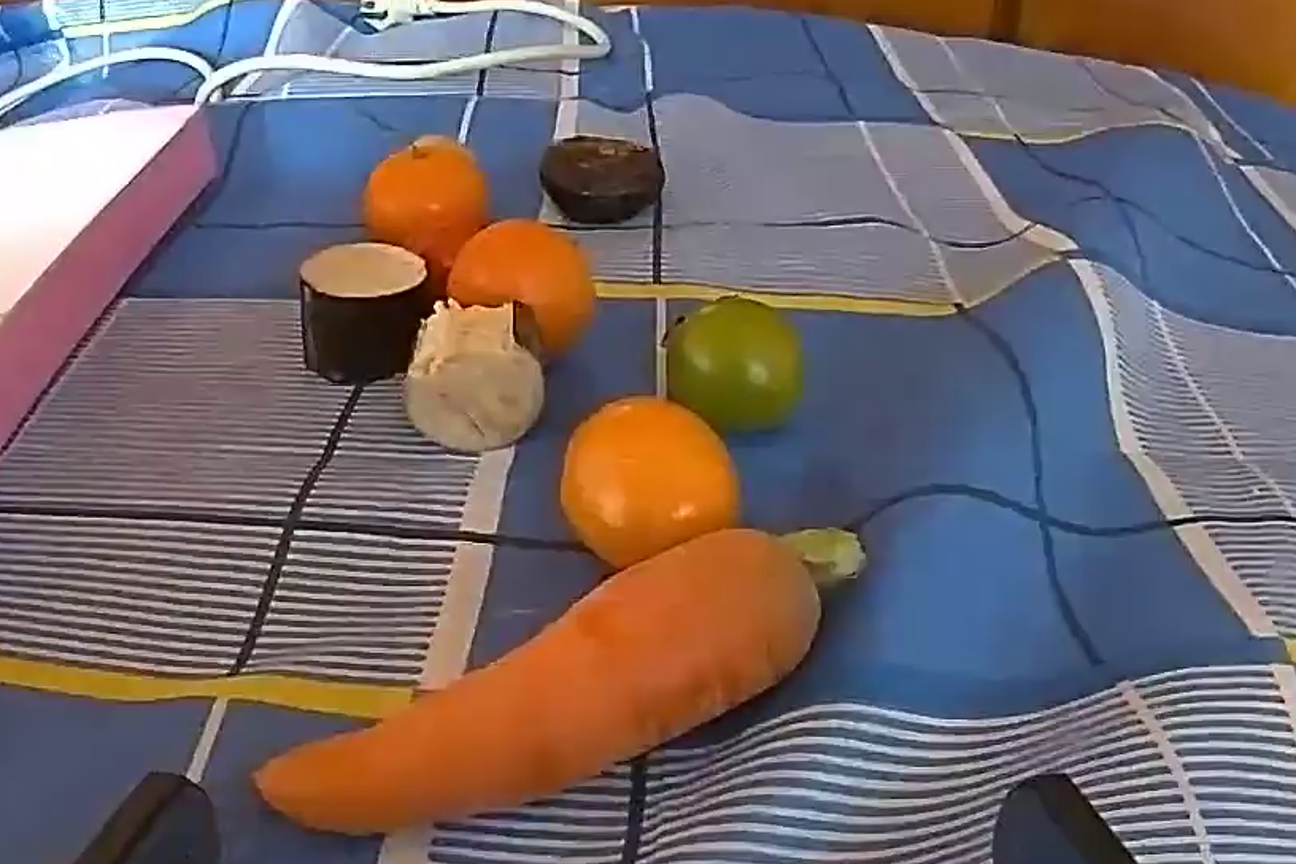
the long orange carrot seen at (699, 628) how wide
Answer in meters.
About 0.024 m, judging by the image.

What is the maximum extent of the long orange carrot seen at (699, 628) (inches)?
3.7 in.

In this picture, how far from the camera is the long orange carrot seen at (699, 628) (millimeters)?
About 159 mm from the camera.

